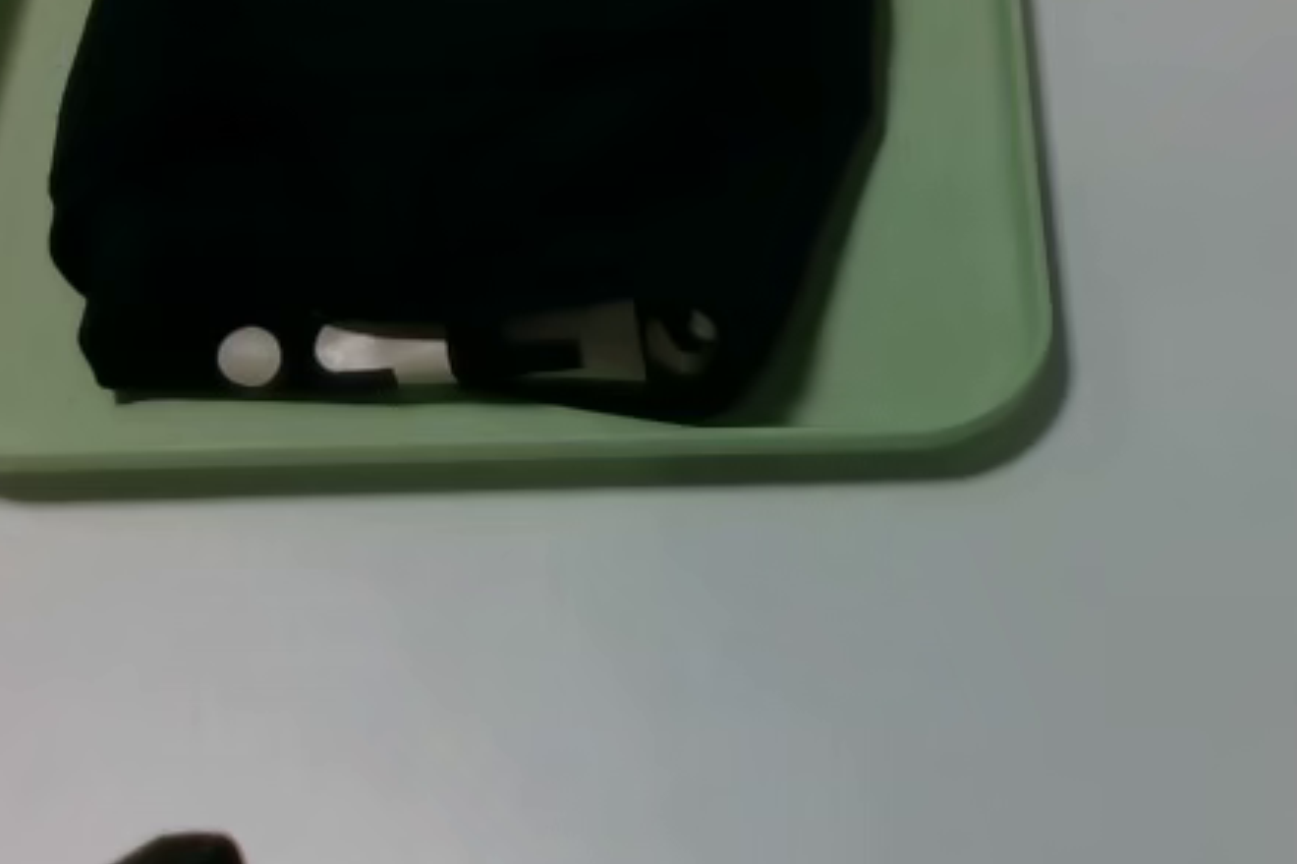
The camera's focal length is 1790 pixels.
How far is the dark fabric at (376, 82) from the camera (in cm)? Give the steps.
True size ≈ 17.1 cm
Edge pixels: (74, 69), (872, 104)
Size in pixels = √((872 - 74)² + (104 - 69)²) = 799 px
Depth = focal length × true size / size in pixels = 1790 × 17.1 / 799 = 38.3 cm
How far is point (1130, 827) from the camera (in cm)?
35.0
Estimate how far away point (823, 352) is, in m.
0.399
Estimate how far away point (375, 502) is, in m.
0.380
